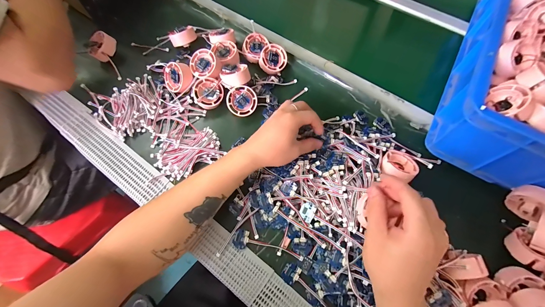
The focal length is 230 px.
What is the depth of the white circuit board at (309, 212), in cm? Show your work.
Endpoints: (312, 202), (304, 221)
Actual size ~ 3.0 cm
Size in the image = sqrt((312 - 304)**2 + (221 - 202)**2) = 21 px
Depth = focal length * actual size / size in the image = 230 * 3.0 / 21 = 32.9 cm
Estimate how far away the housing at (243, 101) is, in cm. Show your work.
Endpoints: (225, 101), (257, 101)
Actual size ~ 5.9 cm
Size in the image = 257 - 225 = 32 px
Depth = focal length * actual size / size in the image = 230 * 5.9 / 32 = 42.4 cm
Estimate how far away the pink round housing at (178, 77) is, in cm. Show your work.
Endpoints: (178, 62), (179, 93)
Actual size ~ 5.9 cm
Size in the image = sqrt((179 - 178)**2 + (93 - 62)**2) = 31 px
Depth = focal length * actual size / size in the image = 230 * 5.9 / 31 = 43.8 cm
